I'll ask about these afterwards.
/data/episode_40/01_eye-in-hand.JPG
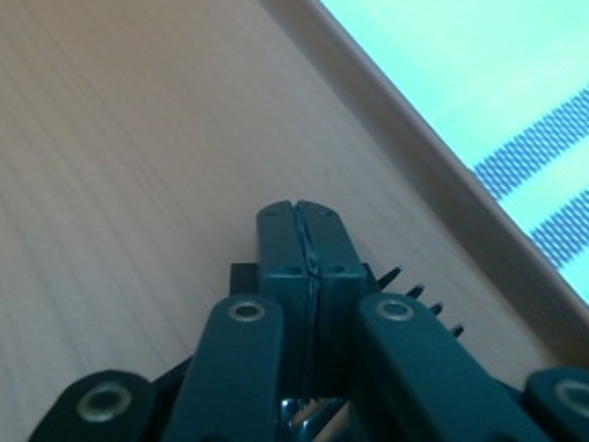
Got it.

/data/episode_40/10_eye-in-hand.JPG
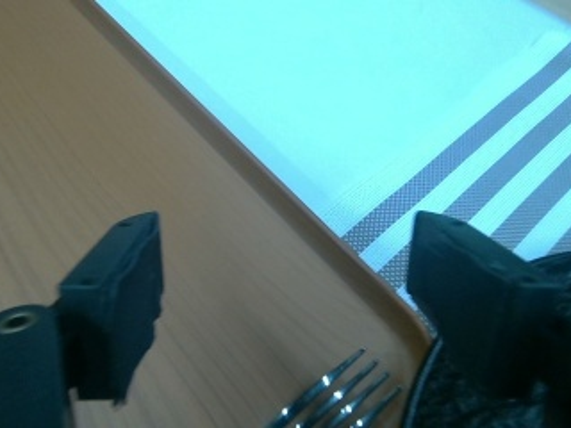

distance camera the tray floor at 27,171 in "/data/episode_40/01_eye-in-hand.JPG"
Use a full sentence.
The picture puts the tray floor at 27,171 in "/data/episode_40/01_eye-in-hand.JPG" at a depth of 11.4 cm.
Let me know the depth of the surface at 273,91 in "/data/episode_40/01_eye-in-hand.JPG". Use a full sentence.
The surface at 273,91 in "/data/episode_40/01_eye-in-hand.JPG" has a depth from the camera of 12.6 cm.
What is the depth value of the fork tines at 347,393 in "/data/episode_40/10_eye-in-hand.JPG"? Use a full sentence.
Measured from the camera, the fork tines at 347,393 in "/data/episode_40/10_eye-in-hand.JPG" is 15.3 cm away.
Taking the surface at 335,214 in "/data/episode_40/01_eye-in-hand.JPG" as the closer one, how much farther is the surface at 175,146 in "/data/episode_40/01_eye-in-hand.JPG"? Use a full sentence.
From the camera, the surface at 175,146 in "/data/episode_40/01_eye-in-hand.JPG" is more distant than the surface at 335,214 in "/data/episode_40/01_eye-in-hand.JPG" by 2.2 cm.
